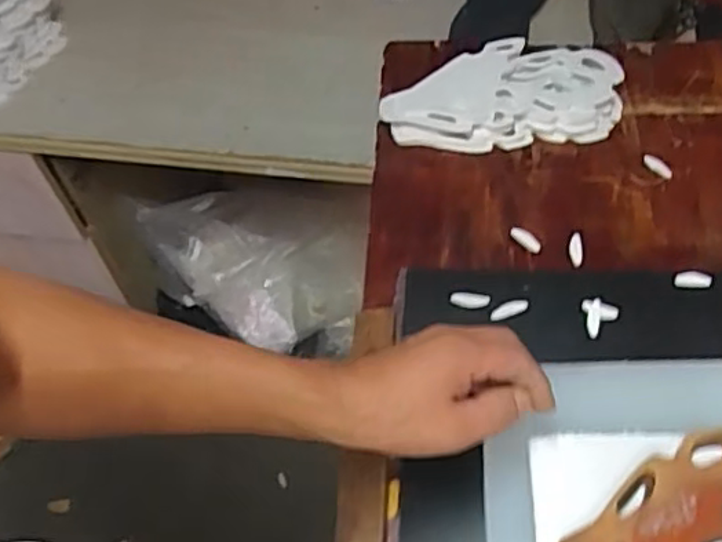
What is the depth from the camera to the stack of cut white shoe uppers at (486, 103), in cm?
77.4
